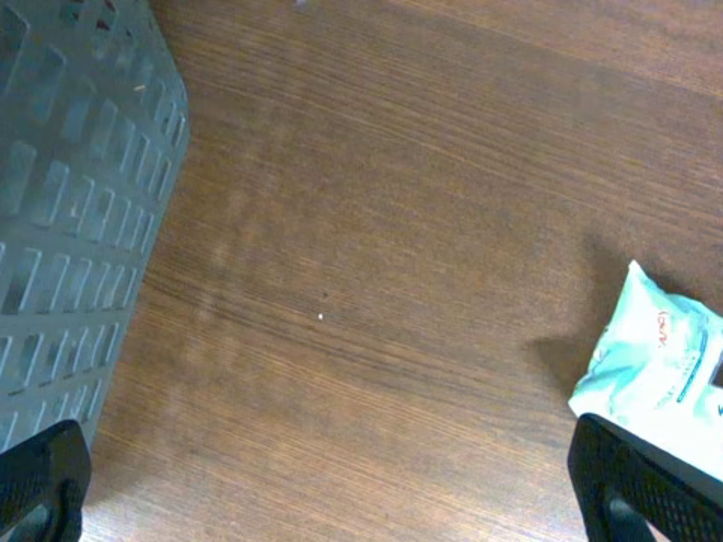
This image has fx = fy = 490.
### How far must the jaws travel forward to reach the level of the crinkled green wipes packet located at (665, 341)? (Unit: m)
0.184

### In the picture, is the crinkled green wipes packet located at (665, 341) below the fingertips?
no

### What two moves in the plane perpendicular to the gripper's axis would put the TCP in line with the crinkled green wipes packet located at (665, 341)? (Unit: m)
0.208 right, then 0.100 down

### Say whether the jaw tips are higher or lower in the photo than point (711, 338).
lower

